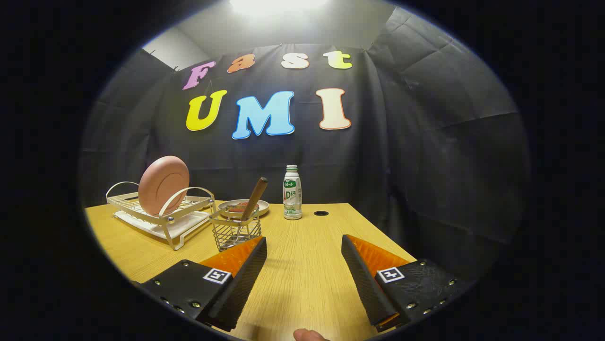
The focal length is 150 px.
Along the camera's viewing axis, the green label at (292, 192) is 48.0 centimetres out.
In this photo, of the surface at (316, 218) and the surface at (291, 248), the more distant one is the surface at (316, 218).
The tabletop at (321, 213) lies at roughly 54.9 centimetres from the camera.
